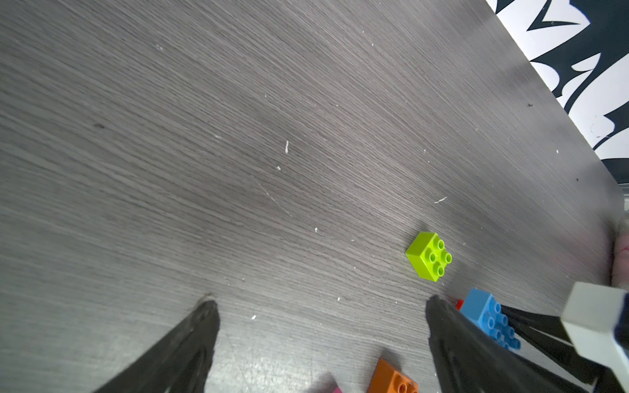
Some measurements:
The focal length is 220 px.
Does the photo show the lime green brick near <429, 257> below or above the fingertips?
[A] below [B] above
[B] above

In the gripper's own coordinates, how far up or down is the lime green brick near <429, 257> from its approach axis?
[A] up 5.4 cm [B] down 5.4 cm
[B] down 5.4 cm

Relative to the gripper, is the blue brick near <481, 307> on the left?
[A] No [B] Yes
[A] No

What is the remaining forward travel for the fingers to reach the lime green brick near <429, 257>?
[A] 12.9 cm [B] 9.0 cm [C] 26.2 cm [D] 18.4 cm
[B] 9.0 cm

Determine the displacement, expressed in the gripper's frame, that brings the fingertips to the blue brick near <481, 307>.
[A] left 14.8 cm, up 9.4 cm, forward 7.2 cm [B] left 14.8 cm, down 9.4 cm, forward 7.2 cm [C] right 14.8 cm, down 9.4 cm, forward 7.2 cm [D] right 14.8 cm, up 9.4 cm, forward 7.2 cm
[C] right 14.8 cm, down 9.4 cm, forward 7.2 cm

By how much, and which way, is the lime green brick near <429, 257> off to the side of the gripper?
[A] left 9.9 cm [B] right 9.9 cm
[B] right 9.9 cm

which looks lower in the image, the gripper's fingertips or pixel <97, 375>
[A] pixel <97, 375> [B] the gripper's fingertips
[A] pixel <97, 375>

